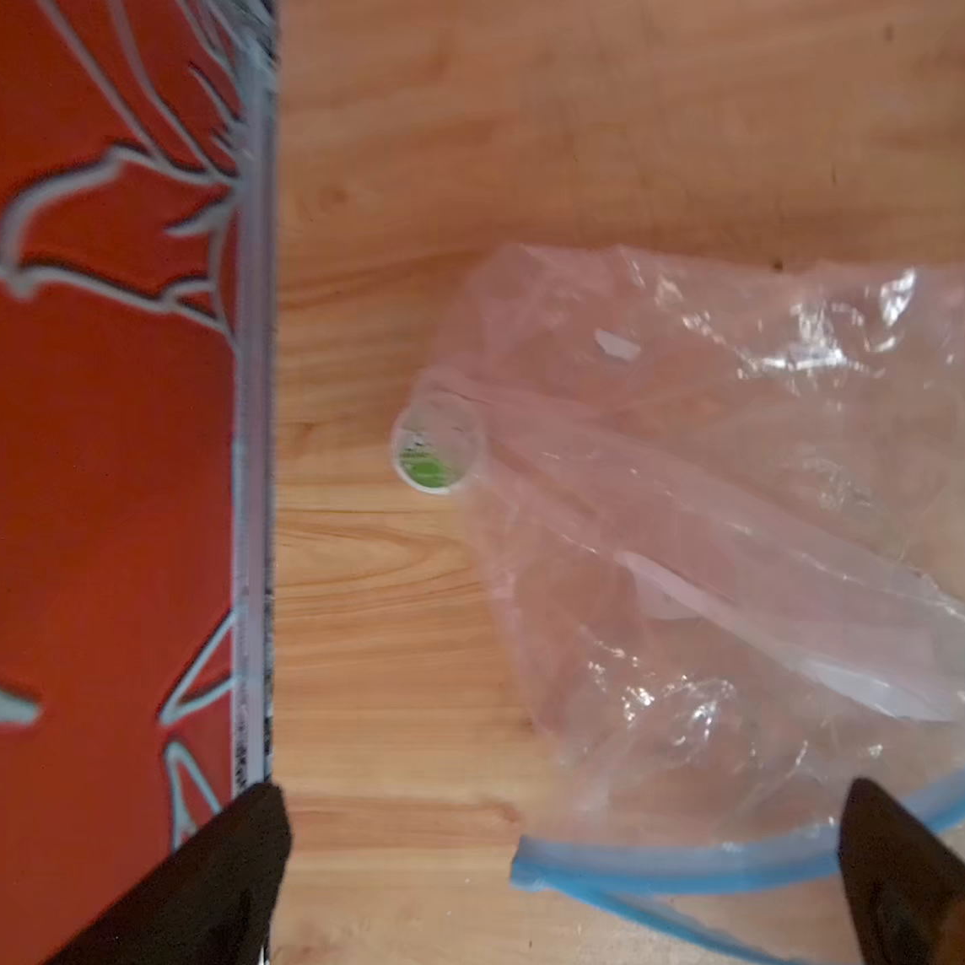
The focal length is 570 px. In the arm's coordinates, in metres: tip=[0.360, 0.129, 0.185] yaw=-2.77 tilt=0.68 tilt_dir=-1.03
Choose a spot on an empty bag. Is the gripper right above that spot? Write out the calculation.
Empty bag: at (744, 526)
Going straight down, the gripper lands at: (605, 687)
Offset right in the picture ≈ 0.064 m
Offset up in the picture ≈ 0.066 m
Picture right, in the arm's axes = (cos(yaw), sin(yaw)) = (cos(-2.77), sin(-2.77)) = (-0.932, -0.363)
Picture up, in the arm's axes = (-sin(yaw), cos(yaw)) = (0.363, -0.932)
Move = offset right · picture right + offset up · picture up = 0.064 · (-0.932, -0.363) + 0.066 · (0.363, -0.932) = (-0.036, -0.085) m
Goal = tip + move = (0.360, 0.129) + (-0.036, -0.085) = (0.324, 0.044) m
Distance to move = √((-0.036)² + (-0.085)²) = 0.092 m
Lined up (within 0.02 m)? 0.092 ≥ 0.02, so no
